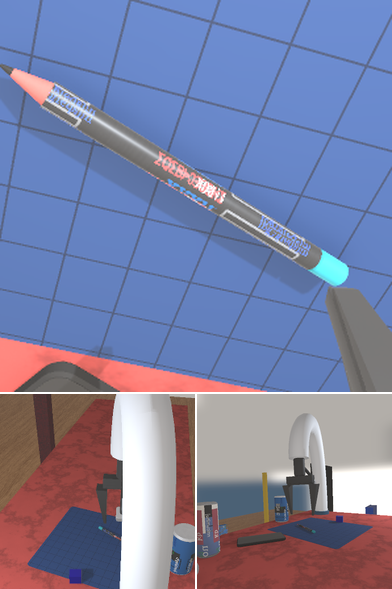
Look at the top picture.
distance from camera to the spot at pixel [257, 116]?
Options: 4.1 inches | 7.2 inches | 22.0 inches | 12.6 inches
7.2 inches
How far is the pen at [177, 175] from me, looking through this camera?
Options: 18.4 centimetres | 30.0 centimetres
18.4 centimetres
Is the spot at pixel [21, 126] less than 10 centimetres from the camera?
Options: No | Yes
No
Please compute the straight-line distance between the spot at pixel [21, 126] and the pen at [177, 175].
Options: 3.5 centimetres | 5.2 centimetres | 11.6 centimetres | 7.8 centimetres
5.2 centimetres
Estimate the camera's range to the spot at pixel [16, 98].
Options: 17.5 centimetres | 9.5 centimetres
17.5 centimetres
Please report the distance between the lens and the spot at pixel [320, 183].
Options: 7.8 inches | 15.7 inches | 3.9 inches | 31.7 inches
7.8 inches
